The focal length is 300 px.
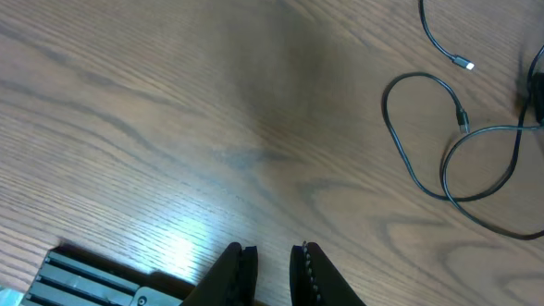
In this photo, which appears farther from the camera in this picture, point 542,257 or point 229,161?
point 542,257

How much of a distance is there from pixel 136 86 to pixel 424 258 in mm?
431

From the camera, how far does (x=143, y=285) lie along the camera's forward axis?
328 millimetres

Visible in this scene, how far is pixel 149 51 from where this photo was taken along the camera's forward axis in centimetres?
37.4

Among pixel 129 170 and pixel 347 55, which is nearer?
pixel 129 170

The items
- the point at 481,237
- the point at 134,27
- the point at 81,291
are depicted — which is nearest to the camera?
the point at 81,291

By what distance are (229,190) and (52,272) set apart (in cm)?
20.7

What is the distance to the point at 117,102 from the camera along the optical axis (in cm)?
36.4

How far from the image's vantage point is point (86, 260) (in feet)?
1.127

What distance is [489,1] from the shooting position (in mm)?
448

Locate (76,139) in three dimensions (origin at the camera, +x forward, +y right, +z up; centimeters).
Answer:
(35.4, -23.1, 1.6)

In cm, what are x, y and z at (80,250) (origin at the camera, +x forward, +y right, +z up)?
(34.4, -22.1, -11.3)

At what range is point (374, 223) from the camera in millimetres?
391

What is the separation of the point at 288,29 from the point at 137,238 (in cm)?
32.4

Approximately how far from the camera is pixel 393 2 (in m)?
0.427

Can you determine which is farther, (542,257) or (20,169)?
(542,257)

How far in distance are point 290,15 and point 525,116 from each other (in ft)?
1.234

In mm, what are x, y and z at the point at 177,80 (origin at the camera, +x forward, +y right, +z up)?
(375, -118, 90)

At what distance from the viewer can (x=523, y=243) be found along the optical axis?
416 mm

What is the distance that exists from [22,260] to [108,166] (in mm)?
137

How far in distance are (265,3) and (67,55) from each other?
0.836ft

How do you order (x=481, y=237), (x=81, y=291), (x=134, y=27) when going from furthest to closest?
(x=481, y=237), (x=134, y=27), (x=81, y=291)

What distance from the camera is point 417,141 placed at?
1.346 feet
